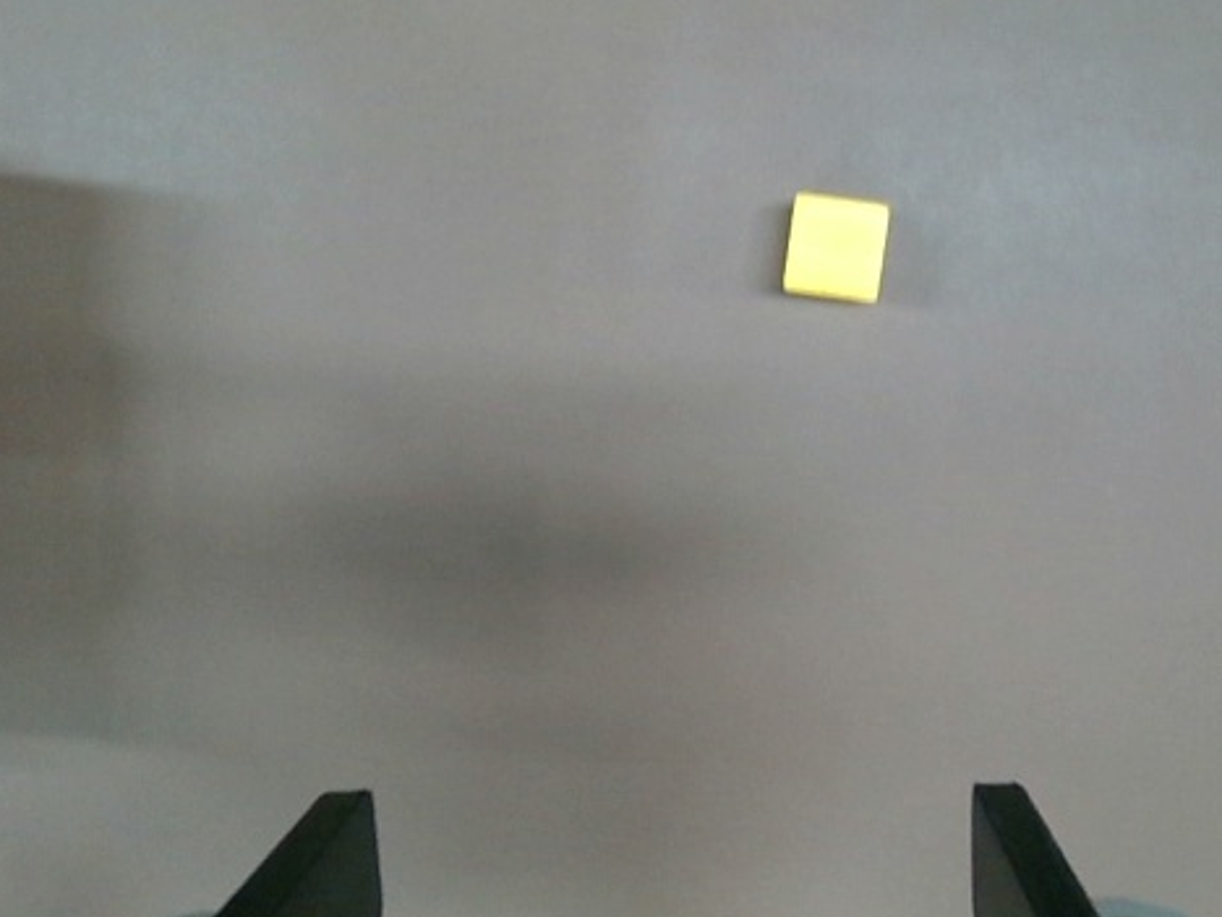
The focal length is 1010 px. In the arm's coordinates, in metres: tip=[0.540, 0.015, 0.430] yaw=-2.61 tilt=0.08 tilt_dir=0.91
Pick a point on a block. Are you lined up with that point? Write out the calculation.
Block: at (836, 246)
Going straight down, the gripper lands at: (771, 432)
Offset right in the picture ≈ 0.037 m
Offset up in the picture ≈ 0.105 m
Picture right, in the arm's axes = (cos(yaw), sin(yaw)) = (cos(-2.61), sin(-2.61)) = (-0.862, -0.507)
Picture up, in the arm's axes = (-sin(yaw), cos(yaw)) = (0.507, -0.862)
Move = offset right · picture right + offset up · picture up = 0.037 · (-0.862, -0.507) + 0.105 · (0.507, -0.862) = (0.021, -0.109) m
Target = tip + move = (0.540, 0.015) + (0.021, -0.109) = (0.561, -0.094) m
Distance to move = √(0.021² + (-0.109)²) = 0.111 m
Lined up (within 0.02 m)? 0.111 ≥ 0.02, so no
